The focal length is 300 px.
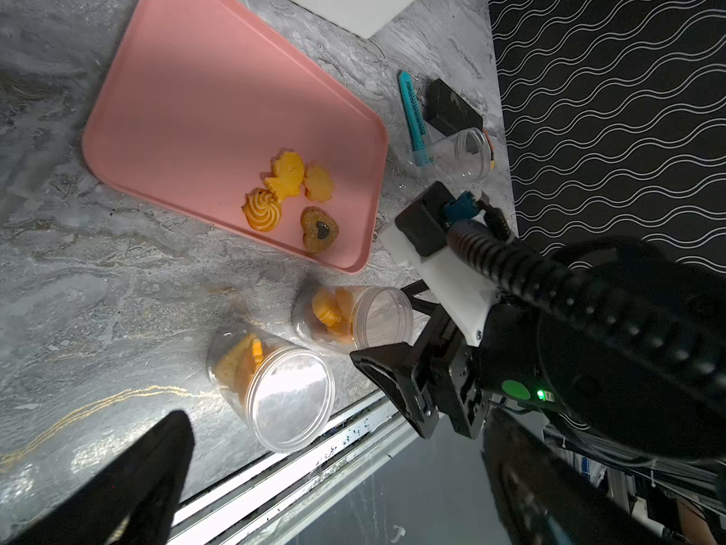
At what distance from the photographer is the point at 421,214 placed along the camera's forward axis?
0.181m

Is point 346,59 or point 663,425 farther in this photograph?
point 346,59

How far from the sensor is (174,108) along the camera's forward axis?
0.259 m

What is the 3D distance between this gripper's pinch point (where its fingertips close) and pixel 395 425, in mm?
374

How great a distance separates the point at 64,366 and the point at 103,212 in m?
0.112

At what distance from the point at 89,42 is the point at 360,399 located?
432 mm

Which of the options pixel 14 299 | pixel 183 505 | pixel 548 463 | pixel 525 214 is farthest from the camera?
pixel 525 214

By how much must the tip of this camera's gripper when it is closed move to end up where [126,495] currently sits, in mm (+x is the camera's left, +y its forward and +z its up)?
(45, -31, -1)

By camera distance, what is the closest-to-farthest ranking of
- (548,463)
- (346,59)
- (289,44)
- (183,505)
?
(548,463) < (183,505) < (289,44) < (346,59)

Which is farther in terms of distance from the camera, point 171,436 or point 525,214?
point 525,214

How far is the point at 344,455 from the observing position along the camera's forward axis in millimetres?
377

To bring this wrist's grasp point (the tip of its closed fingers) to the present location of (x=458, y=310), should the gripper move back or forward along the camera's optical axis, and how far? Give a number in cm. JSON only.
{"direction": "forward", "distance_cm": 9.7}

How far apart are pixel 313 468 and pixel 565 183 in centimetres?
72.1

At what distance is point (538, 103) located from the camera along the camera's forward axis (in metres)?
0.708

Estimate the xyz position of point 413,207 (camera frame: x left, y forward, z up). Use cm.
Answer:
(-2.9, 18.4, 3.7)

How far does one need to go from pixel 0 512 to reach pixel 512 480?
0.313 metres

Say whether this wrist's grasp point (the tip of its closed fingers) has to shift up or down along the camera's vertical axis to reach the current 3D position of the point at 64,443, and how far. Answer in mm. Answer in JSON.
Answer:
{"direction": "down", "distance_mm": 71}

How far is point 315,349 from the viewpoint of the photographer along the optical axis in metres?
0.356

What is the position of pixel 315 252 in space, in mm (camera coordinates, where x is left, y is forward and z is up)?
(57, 353, 23)

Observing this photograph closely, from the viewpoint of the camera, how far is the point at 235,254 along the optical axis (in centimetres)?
29.7

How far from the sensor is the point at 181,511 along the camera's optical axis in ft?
0.856

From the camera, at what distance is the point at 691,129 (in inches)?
21.92

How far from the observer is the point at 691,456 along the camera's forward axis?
0.104m

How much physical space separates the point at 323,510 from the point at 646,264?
379 mm

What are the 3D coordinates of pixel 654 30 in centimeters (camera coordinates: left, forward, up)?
(-51.7, 56.7, 40.5)

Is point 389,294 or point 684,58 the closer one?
point 389,294

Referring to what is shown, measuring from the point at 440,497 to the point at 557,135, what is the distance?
707 millimetres
